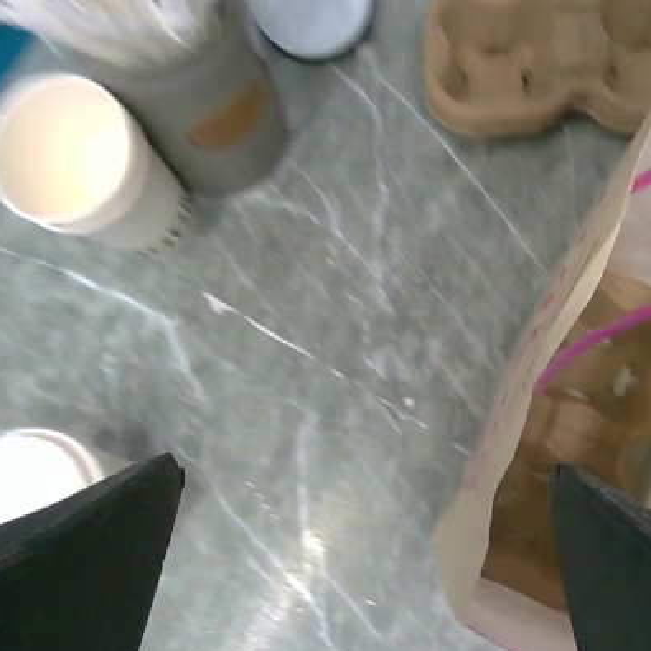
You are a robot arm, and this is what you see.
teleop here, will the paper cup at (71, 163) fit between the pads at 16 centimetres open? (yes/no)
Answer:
Yes
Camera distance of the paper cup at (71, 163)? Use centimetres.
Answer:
About 37.1 centimetres
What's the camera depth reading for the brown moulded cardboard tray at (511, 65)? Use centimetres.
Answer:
About 47.6 centimetres
